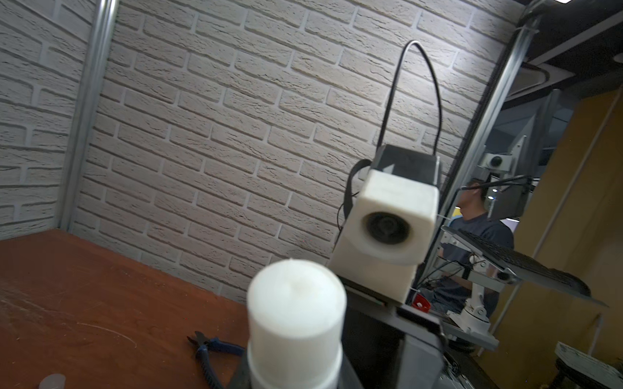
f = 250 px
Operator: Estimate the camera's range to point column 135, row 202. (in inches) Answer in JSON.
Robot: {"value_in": 27.4}
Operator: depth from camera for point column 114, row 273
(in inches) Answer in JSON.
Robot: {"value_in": 22.4}
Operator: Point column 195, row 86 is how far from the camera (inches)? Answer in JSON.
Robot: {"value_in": 26.4}
